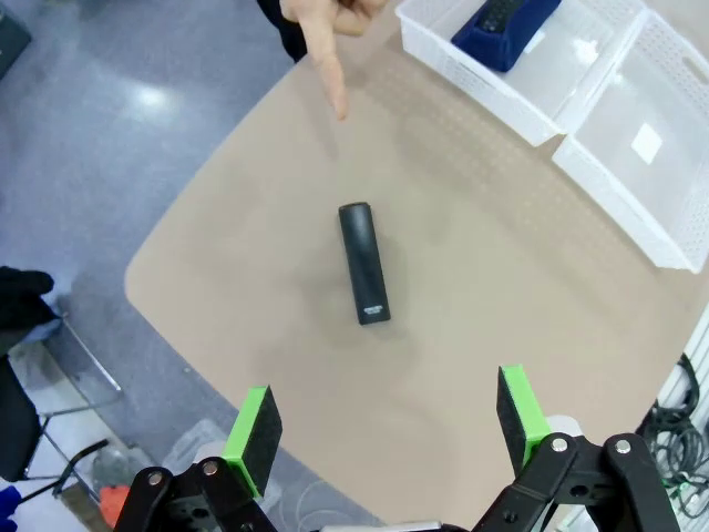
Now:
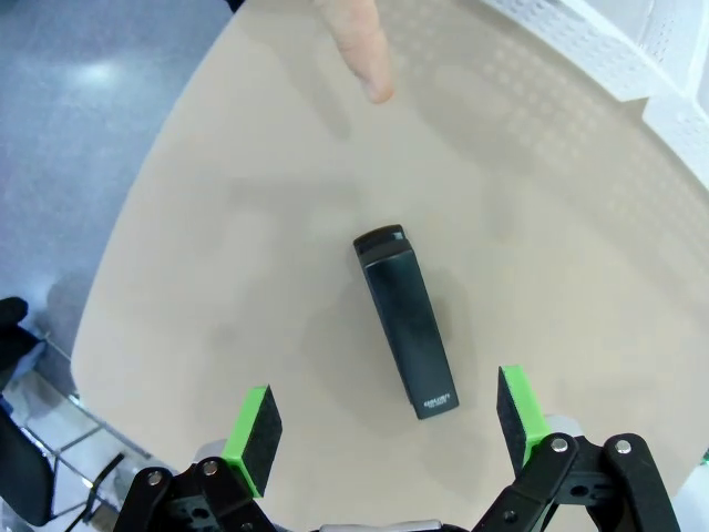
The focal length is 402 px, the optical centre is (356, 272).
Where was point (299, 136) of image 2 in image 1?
[318, 146]
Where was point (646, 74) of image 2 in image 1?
[539, 122]
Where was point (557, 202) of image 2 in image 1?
[476, 206]
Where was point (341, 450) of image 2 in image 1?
[306, 356]
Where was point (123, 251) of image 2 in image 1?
[193, 196]
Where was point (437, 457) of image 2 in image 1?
[374, 376]
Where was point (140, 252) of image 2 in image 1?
[204, 198]
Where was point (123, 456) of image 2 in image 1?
[108, 442]
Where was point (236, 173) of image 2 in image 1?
[276, 161]
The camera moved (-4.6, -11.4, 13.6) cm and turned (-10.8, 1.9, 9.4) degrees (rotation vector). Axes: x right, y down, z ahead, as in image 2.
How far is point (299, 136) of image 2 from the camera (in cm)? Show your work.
Match in image 1: (318, 146)
Lens distortion: small
Without the rotation = (318, 146) rotated by (10.8, -1.9, -9.4) degrees = (272, 66)
Disparity in y = 66 − 136 = -70 px
Pixels from centre = 66 − 272 = -206 px
Depth = (focal length × move down − pixels from centre × move ahead) / disparity = (402 × (-11.4) − (-206) × 13.6) / (-70) = (-4582.8 − (-2801.6)) / (-70) = -1781.2 / (-70) = 25.4 cm
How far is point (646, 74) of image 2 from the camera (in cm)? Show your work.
Match in image 1: (539, 122)
Lens distortion: too large to triangulate
Estimated depth ≈ 18.5 cm
